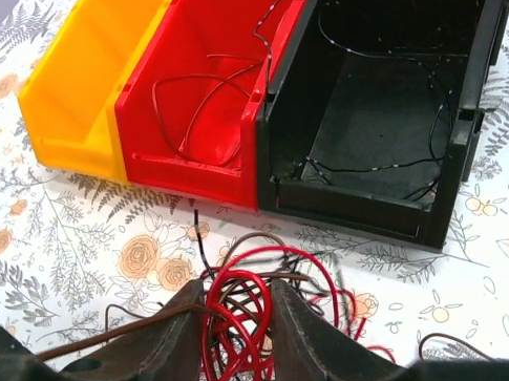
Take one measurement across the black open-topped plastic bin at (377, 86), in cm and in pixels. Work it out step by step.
Physical span ≈ 12.1 cm
Edges: (278, 70), (481, 118)
Span in the image = sqrt((481 - 278)^2 + (118 - 70)^2) = 209 px
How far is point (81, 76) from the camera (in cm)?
40.6
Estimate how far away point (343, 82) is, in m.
0.336
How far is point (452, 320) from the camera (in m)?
0.244
